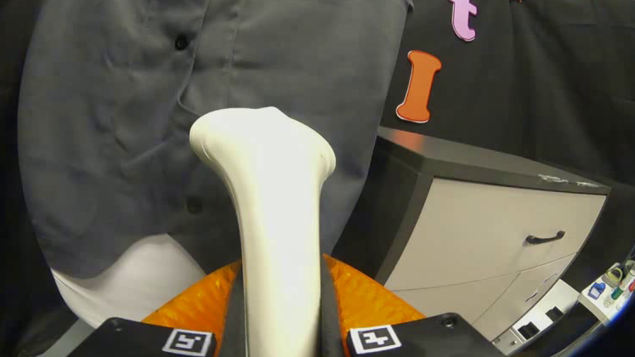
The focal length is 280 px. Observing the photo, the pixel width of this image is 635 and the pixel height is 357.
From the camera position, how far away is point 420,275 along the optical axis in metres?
0.30

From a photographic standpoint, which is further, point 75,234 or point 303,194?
point 75,234

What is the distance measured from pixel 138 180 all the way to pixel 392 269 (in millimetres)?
295

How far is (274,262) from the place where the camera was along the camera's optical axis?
0.373 ft

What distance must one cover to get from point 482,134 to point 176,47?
131.6 cm

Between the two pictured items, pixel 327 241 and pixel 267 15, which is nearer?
pixel 267 15

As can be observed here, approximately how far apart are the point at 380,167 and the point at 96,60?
1.115 feet

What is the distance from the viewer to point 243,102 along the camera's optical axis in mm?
254

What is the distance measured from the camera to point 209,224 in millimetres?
280

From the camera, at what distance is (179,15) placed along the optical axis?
21.2 centimetres

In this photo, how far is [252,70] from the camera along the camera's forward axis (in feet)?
0.82

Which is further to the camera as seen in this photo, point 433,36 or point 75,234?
point 433,36

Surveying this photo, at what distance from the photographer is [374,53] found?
0.856 feet

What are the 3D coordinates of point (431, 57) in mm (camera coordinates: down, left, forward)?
(-550, -488, 980)

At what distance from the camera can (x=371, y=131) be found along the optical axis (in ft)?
0.90

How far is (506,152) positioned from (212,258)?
55.26 inches

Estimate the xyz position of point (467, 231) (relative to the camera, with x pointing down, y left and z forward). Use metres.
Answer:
(0.074, -0.173, 0.285)
